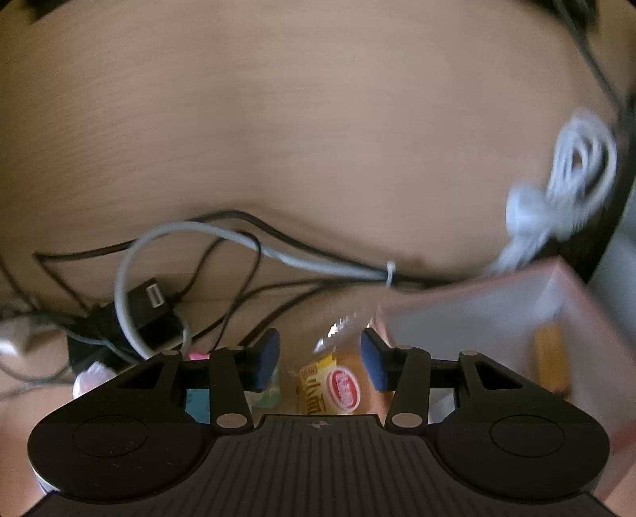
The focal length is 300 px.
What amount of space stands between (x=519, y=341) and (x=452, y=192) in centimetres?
15.5

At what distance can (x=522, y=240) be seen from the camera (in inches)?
10.16

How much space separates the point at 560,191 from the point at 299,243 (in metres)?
0.258

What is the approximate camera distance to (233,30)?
0.135 meters

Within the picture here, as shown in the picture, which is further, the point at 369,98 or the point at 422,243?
the point at 422,243

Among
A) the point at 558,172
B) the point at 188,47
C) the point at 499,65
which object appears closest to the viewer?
the point at 188,47

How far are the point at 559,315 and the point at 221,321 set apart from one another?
31.9cm

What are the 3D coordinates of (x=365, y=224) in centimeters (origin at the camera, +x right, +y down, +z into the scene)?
(4.0, -3.1, 23.9)

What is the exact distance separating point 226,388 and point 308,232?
0.173m

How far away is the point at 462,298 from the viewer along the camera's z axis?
19.9 cm

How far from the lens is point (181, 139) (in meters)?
0.173

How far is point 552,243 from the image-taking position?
24.6 cm

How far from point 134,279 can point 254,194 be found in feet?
0.451

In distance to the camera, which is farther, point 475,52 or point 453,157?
point 453,157

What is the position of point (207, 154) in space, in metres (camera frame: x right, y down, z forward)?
(-0.074, -0.074, 0.184)

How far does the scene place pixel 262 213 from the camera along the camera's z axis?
0.218 metres

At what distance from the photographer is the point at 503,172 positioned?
0.731ft

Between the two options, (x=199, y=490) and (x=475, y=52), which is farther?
(x=475, y=52)

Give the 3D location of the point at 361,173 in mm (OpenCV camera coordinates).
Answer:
(33, -66, 211)

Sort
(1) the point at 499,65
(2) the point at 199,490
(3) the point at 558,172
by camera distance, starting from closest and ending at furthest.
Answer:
(2) the point at 199,490 → (1) the point at 499,65 → (3) the point at 558,172

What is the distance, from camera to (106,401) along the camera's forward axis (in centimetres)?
5.5

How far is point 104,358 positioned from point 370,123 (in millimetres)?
278

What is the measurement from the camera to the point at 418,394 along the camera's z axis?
6.8cm
